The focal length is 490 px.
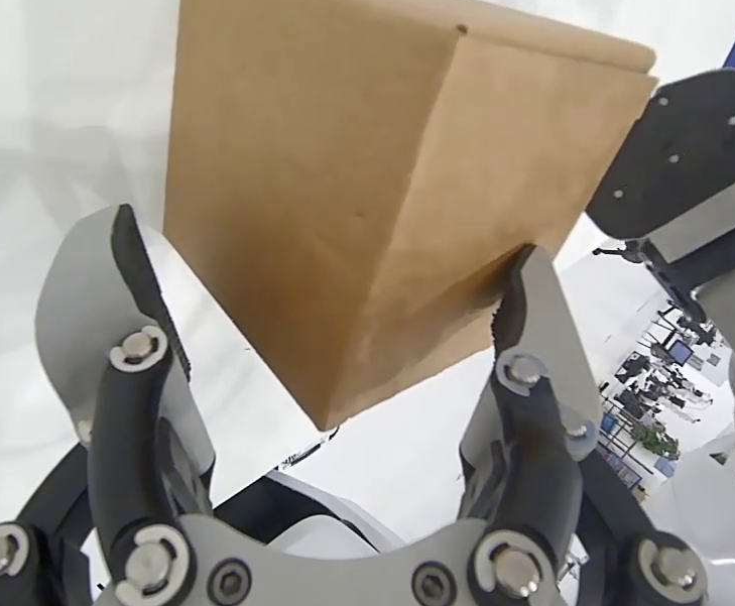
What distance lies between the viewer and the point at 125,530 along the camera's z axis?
0.06 m

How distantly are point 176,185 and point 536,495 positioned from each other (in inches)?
4.39

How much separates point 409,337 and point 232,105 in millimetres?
66

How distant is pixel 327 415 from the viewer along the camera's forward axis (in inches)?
4.24

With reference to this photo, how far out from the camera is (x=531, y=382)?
3.64 inches

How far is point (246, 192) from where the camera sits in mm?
105

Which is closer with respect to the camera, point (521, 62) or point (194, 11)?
point (521, 62)

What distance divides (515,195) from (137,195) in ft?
0.33

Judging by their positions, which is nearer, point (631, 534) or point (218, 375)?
point (631, 534)

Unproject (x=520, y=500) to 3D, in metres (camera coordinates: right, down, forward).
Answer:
(0.022, 0.028, 0.074)

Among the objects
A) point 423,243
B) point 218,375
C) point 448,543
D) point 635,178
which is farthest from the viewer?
point 218,375

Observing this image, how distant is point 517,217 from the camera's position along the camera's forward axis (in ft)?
0.37

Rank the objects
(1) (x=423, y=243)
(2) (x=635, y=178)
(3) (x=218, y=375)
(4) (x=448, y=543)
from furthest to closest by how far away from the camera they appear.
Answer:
1. (3) (x=218, y=375)
2. (2) (x=635, y=178)
3. (1) (x=423, y=243)
4. (4) (x=448, y=543)

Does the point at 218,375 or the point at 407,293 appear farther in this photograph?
the point at 218,375

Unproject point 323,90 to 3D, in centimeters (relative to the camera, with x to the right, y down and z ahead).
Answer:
(-0.8, -3.8, 8.3)

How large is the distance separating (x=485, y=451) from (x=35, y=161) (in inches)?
4.61

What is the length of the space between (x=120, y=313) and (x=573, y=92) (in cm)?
10.1

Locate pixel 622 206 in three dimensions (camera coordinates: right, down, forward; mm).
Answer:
(92, -35, 177)

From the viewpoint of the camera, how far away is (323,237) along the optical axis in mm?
94

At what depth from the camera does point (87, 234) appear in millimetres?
98

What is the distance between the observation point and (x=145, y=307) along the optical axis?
0.09 m

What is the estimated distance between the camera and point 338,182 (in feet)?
0.29

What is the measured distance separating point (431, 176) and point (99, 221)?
0.238ft
